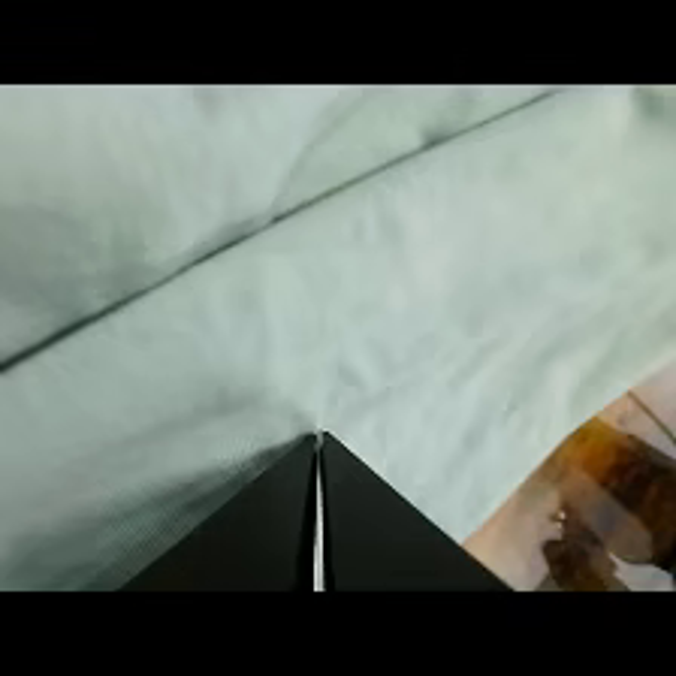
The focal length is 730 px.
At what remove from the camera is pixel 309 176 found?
0.145m
